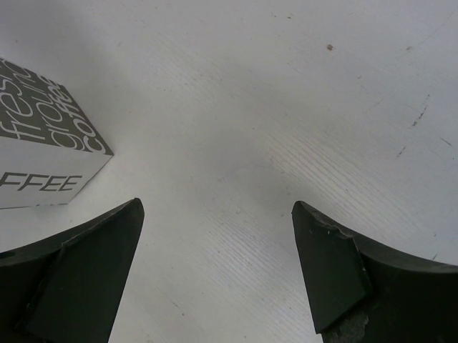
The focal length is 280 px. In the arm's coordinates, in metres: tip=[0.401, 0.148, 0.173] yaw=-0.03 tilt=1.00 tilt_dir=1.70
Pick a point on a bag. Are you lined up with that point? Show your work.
Bag: at (43, 157)
Going straight down, the gripper lands at: (257, 205)
Offset right in the image ≈ -0.187 m
Offset up in the image ≈ 0.043 m
Image right, in the arm's axes = (cos(yaw), sin(yaw)) = (cos(-0.03), sin(-0.03)) = (1.000, -0.030)
Image up, in the arm's axes = (-sin(yaw), cos(yaw)) = (0.030, 1.000)
Move = offset right × image right + offset up × image up = -0.187 × (1.000, -0.030) + 0.043 × (0.030, 1.000) = (-0.186, 0.049) m
Goal = tip + move = (0.401, 0.148) + (-0.186, 0.049) = (0.215, 0.197) m
Length of the move = √((-0.186)² + 0.049²) = 0.192 m
Lined up (within 0.02 m)? 0.192 ≥ 0.02, so no
